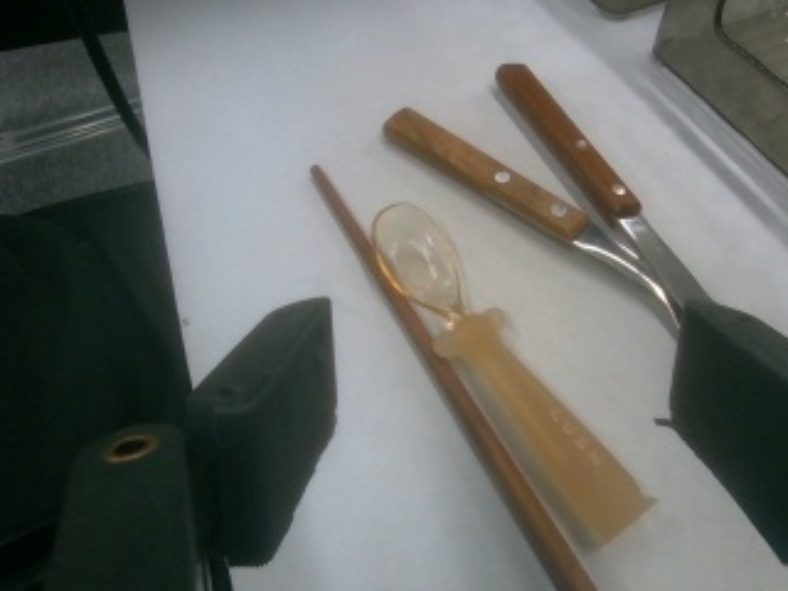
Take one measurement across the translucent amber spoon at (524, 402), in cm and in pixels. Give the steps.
True size ≈ 13.9 cm
Opposite edges: (377, 214), (621, 527)
Size in pixels = √((621 − 377)² + (527 − 214)²) = 397 px
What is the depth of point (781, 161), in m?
0.219
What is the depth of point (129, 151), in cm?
126.3
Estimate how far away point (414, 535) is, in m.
0.153
